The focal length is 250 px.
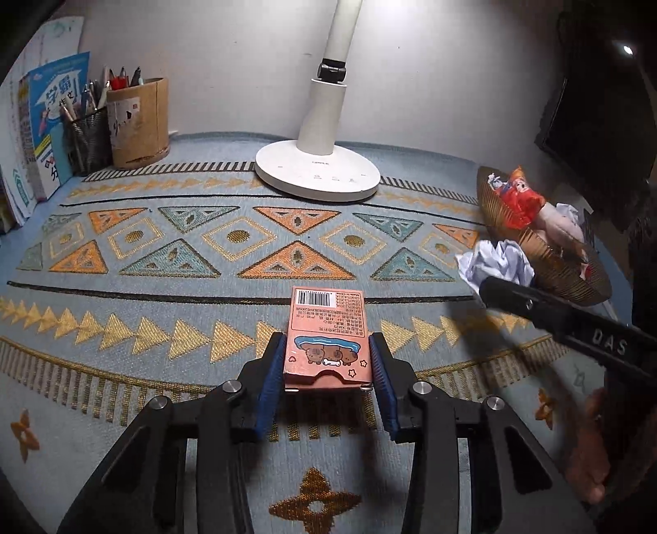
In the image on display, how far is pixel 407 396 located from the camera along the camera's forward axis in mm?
76

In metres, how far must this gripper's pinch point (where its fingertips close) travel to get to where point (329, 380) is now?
0.03

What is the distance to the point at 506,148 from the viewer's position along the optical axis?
0.38 meters

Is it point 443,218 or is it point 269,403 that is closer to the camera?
point 269,403

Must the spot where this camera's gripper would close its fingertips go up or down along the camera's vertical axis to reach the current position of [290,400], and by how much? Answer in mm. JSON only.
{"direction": "down", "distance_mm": 32}

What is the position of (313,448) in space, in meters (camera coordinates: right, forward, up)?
(-0.006, 0.106, -0.088)

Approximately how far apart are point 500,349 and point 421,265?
0.11 metres

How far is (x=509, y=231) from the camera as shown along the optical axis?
0.22 m

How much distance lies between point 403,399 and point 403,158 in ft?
1.36

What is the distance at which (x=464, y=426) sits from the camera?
0.207 feet

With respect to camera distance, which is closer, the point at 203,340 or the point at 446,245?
the point at 203,340

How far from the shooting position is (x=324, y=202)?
0.26 meters

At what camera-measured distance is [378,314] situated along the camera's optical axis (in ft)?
0.57

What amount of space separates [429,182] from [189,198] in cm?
35.3

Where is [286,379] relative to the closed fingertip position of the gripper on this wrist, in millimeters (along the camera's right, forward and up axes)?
(-16, -30, -10)

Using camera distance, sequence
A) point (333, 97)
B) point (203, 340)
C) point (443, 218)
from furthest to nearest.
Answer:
point (443, 218) → point (333, 97) → point (203, 340)

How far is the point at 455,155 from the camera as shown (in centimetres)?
40.2

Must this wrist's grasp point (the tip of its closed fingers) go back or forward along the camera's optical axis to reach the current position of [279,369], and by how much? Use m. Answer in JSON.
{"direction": "back", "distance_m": 0.031}

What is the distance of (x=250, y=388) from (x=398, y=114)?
0.43 m

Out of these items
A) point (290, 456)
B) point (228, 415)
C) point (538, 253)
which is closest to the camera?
point (228, 415)

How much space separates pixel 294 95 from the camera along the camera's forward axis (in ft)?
1.00

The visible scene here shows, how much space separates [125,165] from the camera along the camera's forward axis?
0.792 feet

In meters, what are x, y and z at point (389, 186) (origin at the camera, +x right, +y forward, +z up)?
(0.086, 0.321, 0.120)

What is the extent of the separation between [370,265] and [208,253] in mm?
131

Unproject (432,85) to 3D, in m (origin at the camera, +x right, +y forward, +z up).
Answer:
(0.174, 0.300, 0.310)

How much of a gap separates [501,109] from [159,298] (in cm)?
59.1
